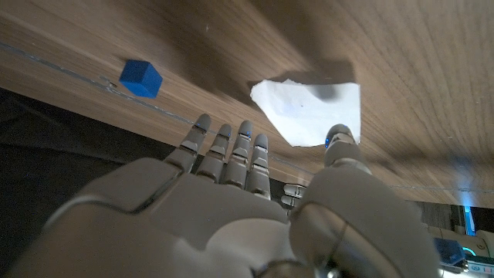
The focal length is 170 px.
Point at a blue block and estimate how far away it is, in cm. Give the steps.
Location: (141, 79)
Edges: (134, 94), (148, 61)
Size in the image = √((148 − 134)² + (94 − 61)²) = 36 px
Actual size ≈ 3.6 cm
Distance = focal length × actual size ÷ size in the image = 170 × 3.6 ÷ 36 = 17.0 cm
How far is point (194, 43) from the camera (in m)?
0.140
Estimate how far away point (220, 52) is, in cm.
14.4
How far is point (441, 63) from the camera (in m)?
0.113
